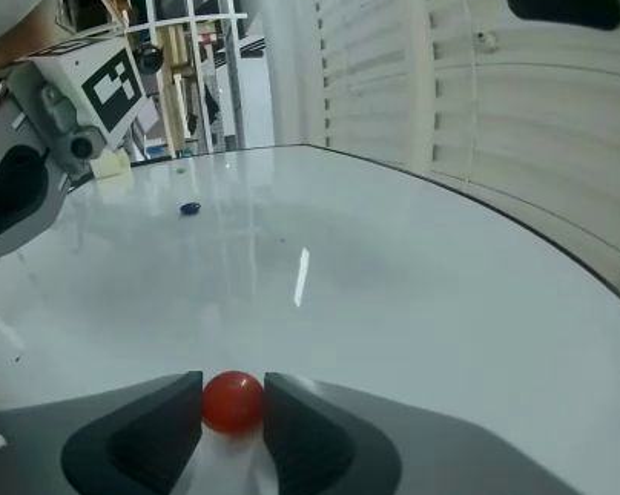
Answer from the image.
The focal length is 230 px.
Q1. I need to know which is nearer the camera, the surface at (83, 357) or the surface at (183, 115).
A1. In the depth comparison of the surface at (83, 357) and the surface at (183, 115), the closer one is the surface at (83, 357).

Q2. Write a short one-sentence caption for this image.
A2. A robotic gripper grasps a small red ball-like object above a shiny white tabletop.

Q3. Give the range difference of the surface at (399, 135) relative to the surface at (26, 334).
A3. The surface at (399, 135) is farther from the camera than the surface at (26, 334) by 191.7 cm.

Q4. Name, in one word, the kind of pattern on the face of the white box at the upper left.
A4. Checkered

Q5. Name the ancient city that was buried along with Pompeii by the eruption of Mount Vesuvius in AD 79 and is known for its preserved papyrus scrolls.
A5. Herculaneum

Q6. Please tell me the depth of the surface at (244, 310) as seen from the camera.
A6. From the lens, the surface at (244, 310) is about 15.0 cm away.

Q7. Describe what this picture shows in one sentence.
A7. A gripper holds a small round red object between its fingers over a glossy white table, with a small dark object farther away and cluttered shelving in the background.

